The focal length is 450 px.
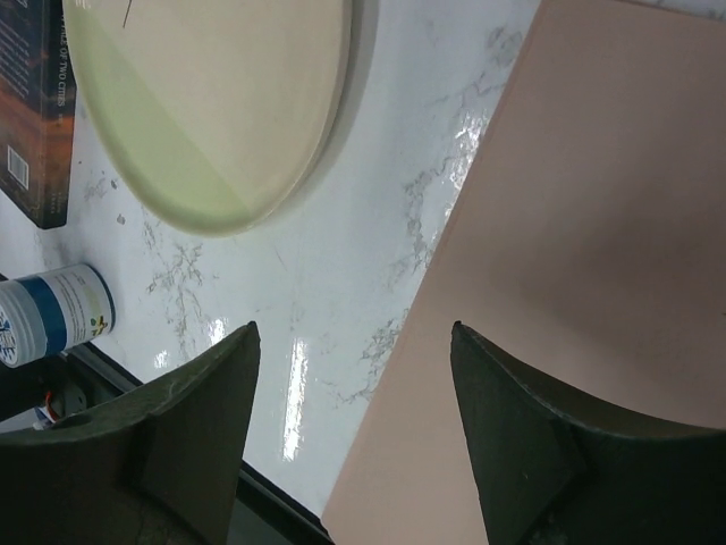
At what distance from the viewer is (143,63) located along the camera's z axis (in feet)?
0.834

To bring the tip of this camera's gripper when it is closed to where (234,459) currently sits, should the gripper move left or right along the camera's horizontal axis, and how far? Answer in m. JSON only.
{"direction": "left", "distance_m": 0.032}

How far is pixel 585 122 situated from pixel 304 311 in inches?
6.33

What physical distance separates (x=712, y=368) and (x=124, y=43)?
0.325 metres

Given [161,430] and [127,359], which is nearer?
[161,430]

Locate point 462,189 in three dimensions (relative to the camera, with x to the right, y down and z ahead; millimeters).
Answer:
(40, -33, 176)

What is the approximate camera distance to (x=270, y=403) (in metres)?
0.283

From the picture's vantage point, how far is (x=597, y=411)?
78 mm

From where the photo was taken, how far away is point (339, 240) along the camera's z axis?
0.218 m

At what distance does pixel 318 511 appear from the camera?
285 millimetres

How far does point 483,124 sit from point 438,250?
5.3cm

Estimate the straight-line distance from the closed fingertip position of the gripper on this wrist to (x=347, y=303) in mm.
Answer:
77

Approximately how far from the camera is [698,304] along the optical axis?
5.43 inches

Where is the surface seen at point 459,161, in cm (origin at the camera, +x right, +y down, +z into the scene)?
(3.9, -4.4, 17.5)

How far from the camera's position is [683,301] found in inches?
5.51

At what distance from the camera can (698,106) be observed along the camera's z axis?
4.98 inches

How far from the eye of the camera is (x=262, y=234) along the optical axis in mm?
246

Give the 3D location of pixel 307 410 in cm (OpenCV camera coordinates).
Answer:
(-3.2, 8.2, 26.5)

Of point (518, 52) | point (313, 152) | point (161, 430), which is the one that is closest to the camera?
point (161, 430)

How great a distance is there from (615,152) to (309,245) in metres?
0.142

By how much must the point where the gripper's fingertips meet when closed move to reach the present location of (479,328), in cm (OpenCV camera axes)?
(5.1, 0.2, 3.6)

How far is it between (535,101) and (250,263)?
17.3 centimetres

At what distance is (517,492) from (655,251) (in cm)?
9.7

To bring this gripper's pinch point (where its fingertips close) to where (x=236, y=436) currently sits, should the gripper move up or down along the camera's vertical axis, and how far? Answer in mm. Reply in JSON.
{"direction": "down", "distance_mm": 24}

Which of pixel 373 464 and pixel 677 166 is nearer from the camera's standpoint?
pixel 677 166

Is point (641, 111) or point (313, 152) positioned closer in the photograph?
point (641, 111)

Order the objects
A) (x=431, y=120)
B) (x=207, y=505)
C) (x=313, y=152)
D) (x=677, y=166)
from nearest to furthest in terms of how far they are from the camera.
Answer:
(x=207, y=505), (x=677, y=166), (x=431, y=120), (x=313, y=152)
